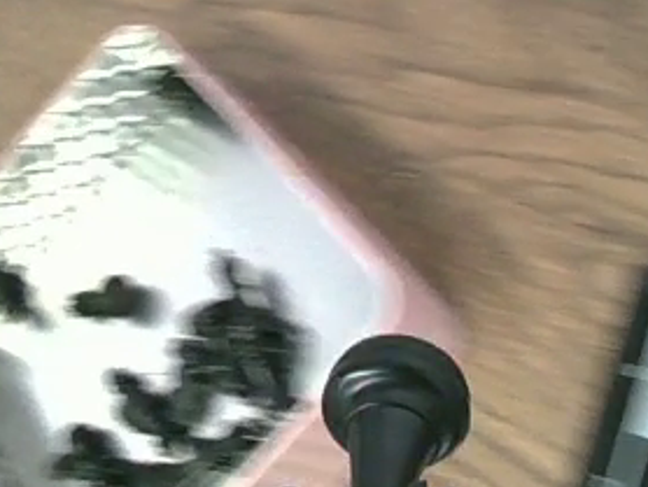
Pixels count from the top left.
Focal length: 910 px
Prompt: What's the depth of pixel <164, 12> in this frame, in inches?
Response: About 16.2 inches.

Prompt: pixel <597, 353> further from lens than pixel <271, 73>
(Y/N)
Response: N.

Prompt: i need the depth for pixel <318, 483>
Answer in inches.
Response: About 11.3 inches.

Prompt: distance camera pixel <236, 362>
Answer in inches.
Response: About 12.6 inches.

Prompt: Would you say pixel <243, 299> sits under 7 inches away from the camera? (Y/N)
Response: N.

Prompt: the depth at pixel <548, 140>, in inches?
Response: About 11.9 inches.

